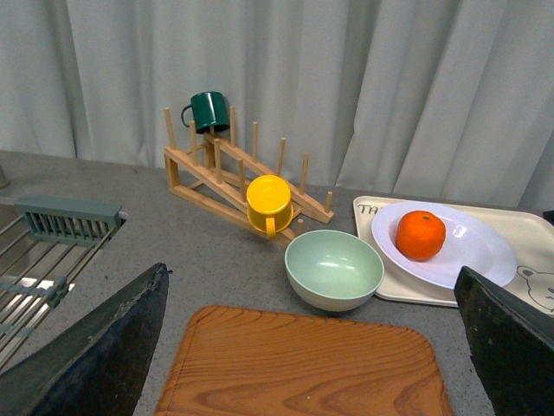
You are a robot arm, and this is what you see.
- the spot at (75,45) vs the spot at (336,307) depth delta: 21.7 centimetres
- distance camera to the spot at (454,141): 67.3 centimetres
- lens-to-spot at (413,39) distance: 60.4 centimetres
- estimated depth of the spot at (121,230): 59.9 centimetres
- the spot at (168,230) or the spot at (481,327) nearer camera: The spot at (481,327)
